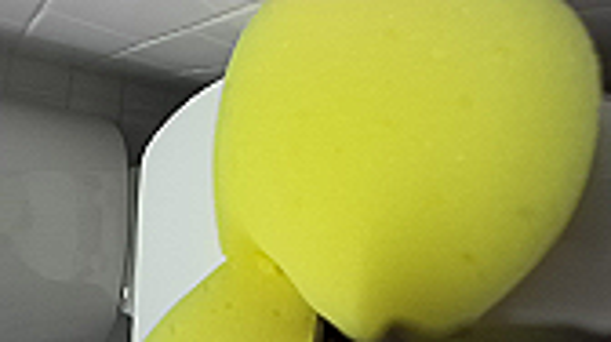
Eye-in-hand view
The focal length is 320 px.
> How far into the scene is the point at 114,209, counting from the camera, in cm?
42.0 cm
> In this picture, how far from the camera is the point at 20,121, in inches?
15.2 in
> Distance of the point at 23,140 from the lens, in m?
0.379 m
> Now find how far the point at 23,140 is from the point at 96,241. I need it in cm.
14.9 cm
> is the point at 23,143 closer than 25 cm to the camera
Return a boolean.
false
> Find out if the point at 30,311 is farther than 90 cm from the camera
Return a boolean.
false
